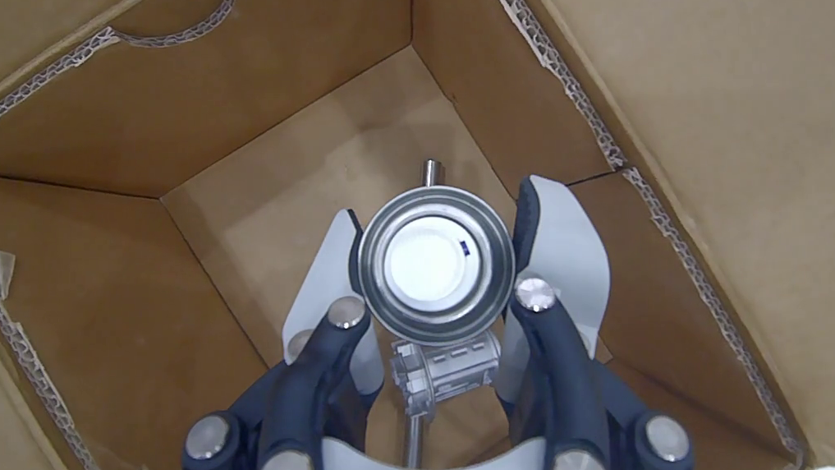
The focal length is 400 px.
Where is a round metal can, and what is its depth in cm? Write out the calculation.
Position in the image: (436, 256)
Edges: (436, 186), (436, 344)
Size in the image = 344 - 186 = 158 px
Physical size ≈ 4.2 cm
Depth = focal length * physical size / size in the image = 400 * 4.2 / 158 = 10.6 cm
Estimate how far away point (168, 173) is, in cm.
25.1
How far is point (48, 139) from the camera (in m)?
0.16
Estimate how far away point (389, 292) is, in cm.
10.2
